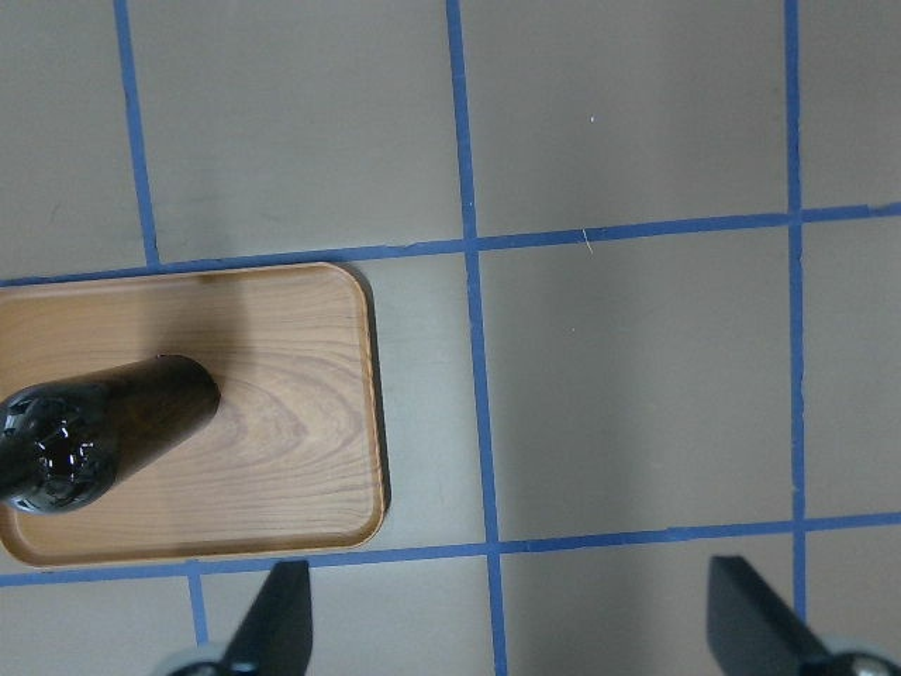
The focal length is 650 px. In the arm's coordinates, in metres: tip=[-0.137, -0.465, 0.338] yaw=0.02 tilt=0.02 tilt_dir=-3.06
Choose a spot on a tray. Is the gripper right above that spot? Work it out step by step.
Tray: at (279, 475)
Going straight down, the gripper lands at: (481, 366)
Error right in the image ≈ -0.161 m
Error up in the image ≈ -0.085 m
Image right, in the arm's axes = (cos(yaw), sin(yaw)) = (cos(0.02), sin(0.02)) = (1.000, 0.020)
Image up, in the arm's axes = (-sin(yaw), cos(yaw)) = (-0.020, 1.000)
Move = error right × image right + error up × image up = -0.161 × (1.000, 0.020) + (-0.085) × (-0.020, 1.000) = (-0.159, -0.088) m
New position = tip + move = (-0.137, -0.465) + (-0.159, -0.088) = (-0.296, -0.553) m
Distance to move = √((-0.159)² + (-0.088)²) = 0.182 m
Lined up (within 0.02 m)? 0.182 ≥ 0.02, so no
